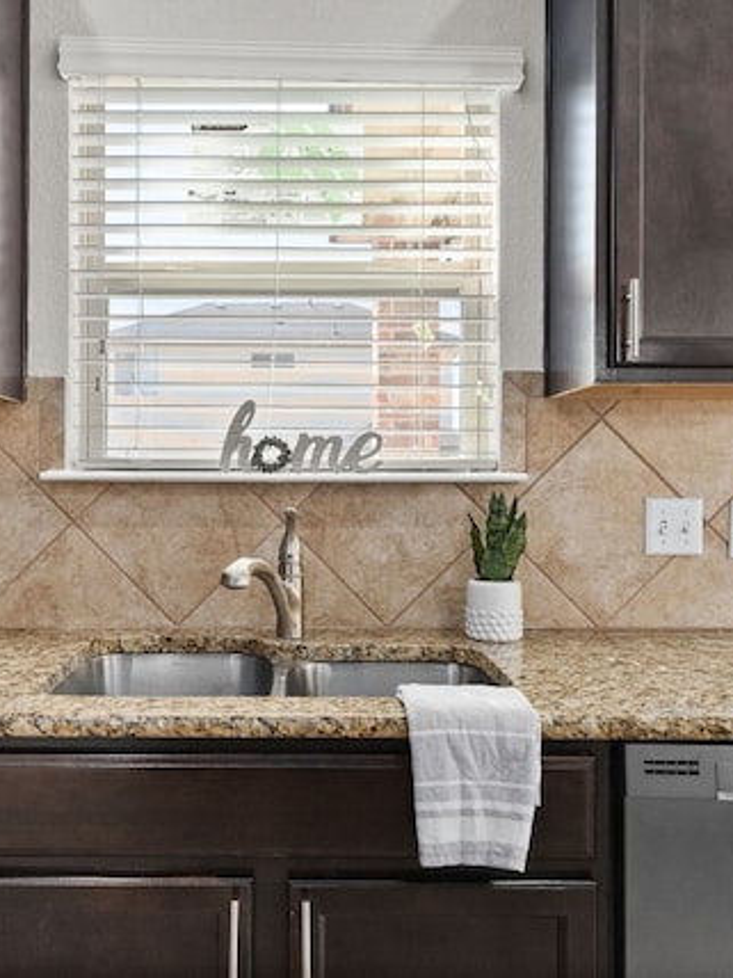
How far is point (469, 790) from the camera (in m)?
1.307
